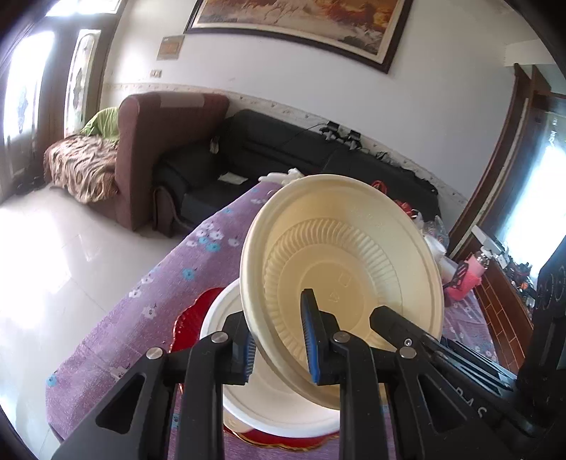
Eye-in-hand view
Q: quick check: the scalloped red plate at [191, 322] or the cream plastic bowl at [340, 283] closer to cam?
A: the cream plastic bowl
B: the scalloped red plate
A: A: the cream plastic bowl
Q: Compute the norm of the vector from the scalloped red plate at [191, 322] to the white bowl at [279, 407].
A: 211 mm
B: 87 mm
C: 135 mm
A: C: 135 mm
Q: I'm checking: point [182, 262] further than 790 mm from the camera?
A: No
B: Yes
A: A: No
Q: dist the cream plastic bowl at [340, 283] to point [315, 188]?
A: 137 mm
B: 71 mm
A: B: 71 mm
Q: Point [330, 165] or the white bowl at [279, 407], which one's closer?
A: point [330, 165]
B: the white bowl at [279, 407]
A: B: the white bowl at [279, 407]
Q: camera to point [315, 188] longer than camera to point [139, 250]?
A: Yes
B: No
A: B: No
Q: how far away is point [295, 274] from the camera in this shot
A: 34 mm
B: 139 mm
C: 69 mm
D: 282 mm
A: B: 139 mm
